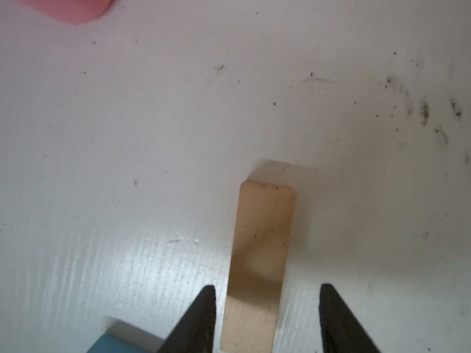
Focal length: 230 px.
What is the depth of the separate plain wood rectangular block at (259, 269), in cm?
10.0
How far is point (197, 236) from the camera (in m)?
0.123
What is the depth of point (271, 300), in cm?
10.5
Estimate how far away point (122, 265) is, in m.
0.124
